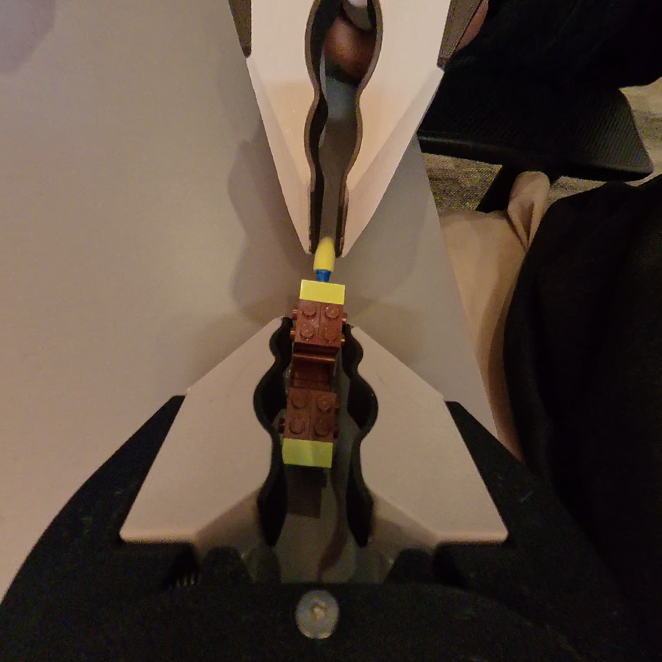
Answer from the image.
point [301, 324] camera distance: 127 mm
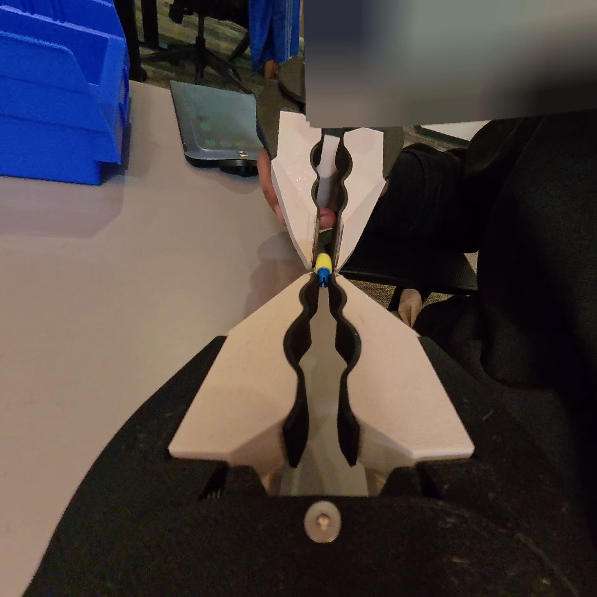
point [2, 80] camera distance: 215 mm
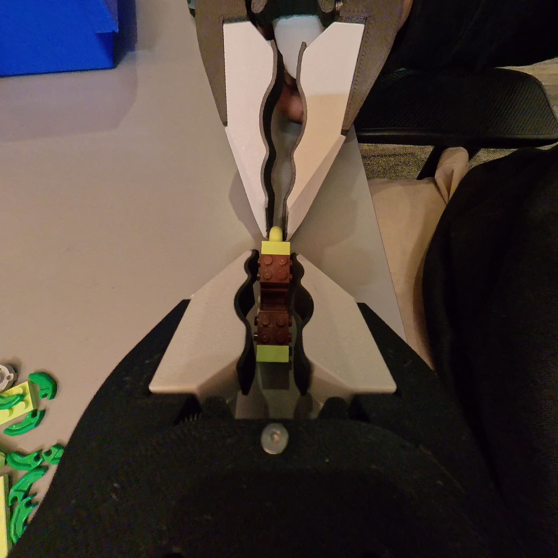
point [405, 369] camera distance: 69 mm
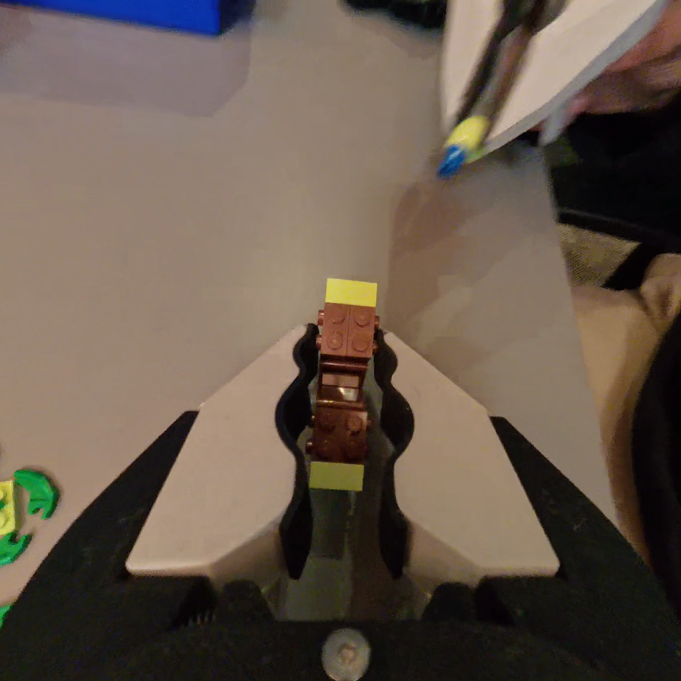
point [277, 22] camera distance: 265 mm
